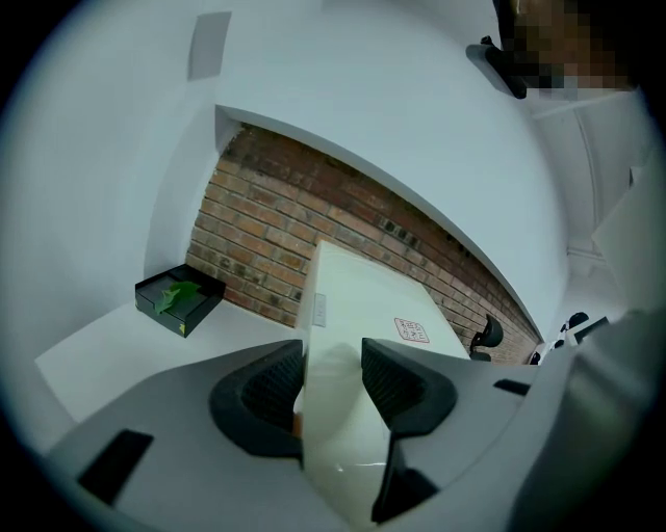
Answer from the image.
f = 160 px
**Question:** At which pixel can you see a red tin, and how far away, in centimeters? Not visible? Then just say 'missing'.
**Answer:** missing

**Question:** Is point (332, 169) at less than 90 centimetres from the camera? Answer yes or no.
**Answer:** Yes

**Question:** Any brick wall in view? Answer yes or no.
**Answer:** Yes

